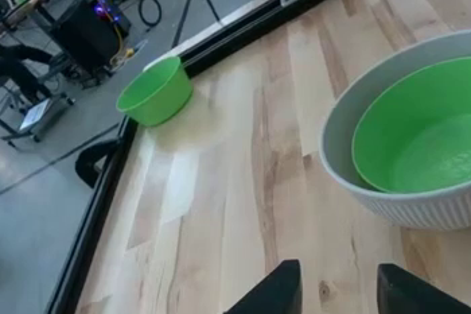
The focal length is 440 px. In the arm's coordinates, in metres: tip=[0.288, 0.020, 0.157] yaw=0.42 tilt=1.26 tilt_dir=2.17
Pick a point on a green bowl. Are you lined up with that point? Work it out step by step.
Green bowl: pixel (452, 126)
Going straight down, the gripper lands: below the image
Offset right in the image: about 0.053 m
Offset up in the image: about 0.213 m
Image right, in the arm's axes = (cos(yaw), sin(yaw)) = (cos(0.42), sin(0.42)) = (0.913, 0.408)
Image up, in the arm's axes = (-sin(yaw), cos(yaw)) = (-0.408, 0.913)
Move = offset right * image right + offset up * image up = 0.053 * (0.913, 0.408) + 0.213 * (-0.408, 0.913) = (-0.039, 0.216) m
Goal = tip + move = (0.288, 0.020) + (-0.039, 0.216) = (0.249, 0.236) m
Length of the move = sqrt((-0.039)^2 + 0.216^2) = 0.219 m
Lined up (within 0.02 m)? 0.219 >= 0.02, so no
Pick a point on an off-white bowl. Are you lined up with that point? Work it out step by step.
Off-white bowl: pixel (458, 200)
Going straight down, the gripper lands: below the image
Offset right in the image: about 0.035 m
Offset up in the image: about 0.110 m
Image right, in the arm's axes = (cos(yaw), sin(yaw)) = (cos(0.42), sin(0.42)) = (0.913, 0.408)
Image up, in the arm's axes = (-sin(yaw), cos(yaw)) = (-0.408, 0.913)
Move = offset right * image right + offset up * image up = 0.035 * (0.913, 0.408) + 0.110 * (-0.408, 0.913) = (-0.013, 0.115) m
Goal = tip + move = (0.288, 0.020) + (-0.013, 0.115) = (0.275, 0.135) m
Length of the move = sqrt((-0.013)^2 + 0.115^2) = 0.116 m
Lined up (within 0.02 m)? 0.116 >= 0.02, so no
